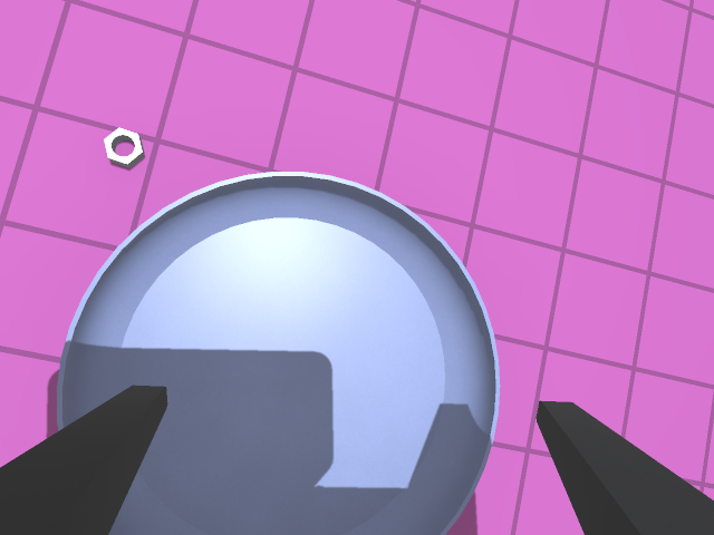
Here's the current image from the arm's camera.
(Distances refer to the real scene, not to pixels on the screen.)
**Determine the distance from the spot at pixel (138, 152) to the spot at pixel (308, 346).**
about 7.6 centimeters

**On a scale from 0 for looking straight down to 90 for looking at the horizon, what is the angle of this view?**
about 12°

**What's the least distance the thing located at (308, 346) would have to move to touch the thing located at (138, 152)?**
about 2.3 centimeters

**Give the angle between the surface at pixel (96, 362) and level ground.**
about 51°

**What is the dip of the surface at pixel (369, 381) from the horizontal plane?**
about 0°

